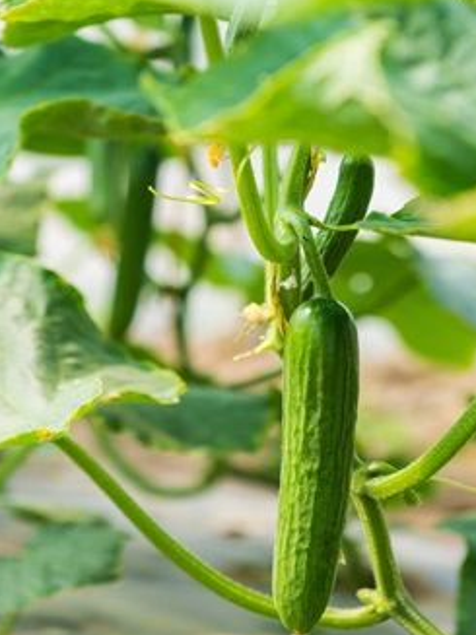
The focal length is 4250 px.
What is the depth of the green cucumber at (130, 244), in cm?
168.4
